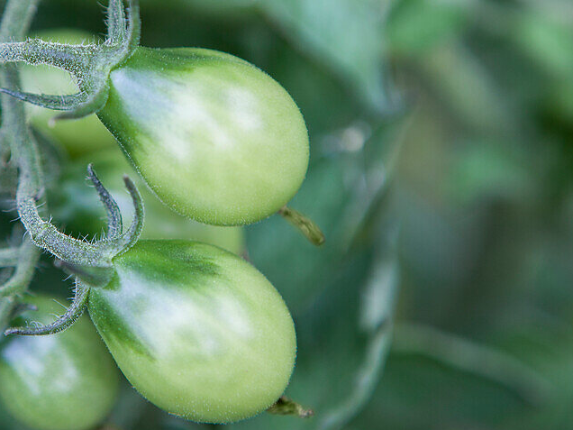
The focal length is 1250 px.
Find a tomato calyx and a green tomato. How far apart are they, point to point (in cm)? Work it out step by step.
Tomato calyx: pixel (80, 58), depth: about 23.6 cm
Green tomato: pixel (195, 330), depth: about 23.0 cm
Offset across the image: about 5.5 cm
Depth offset = 23.6 - 23.0 = 0.6 cm
Straight-line distance = sqrt(offset across the image^2 + depth offset^2) = sqrt(5.5^2 + 0.6^2) = 5.5 cm
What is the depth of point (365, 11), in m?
0.302
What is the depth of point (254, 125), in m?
0.229
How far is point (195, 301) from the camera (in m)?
0.231
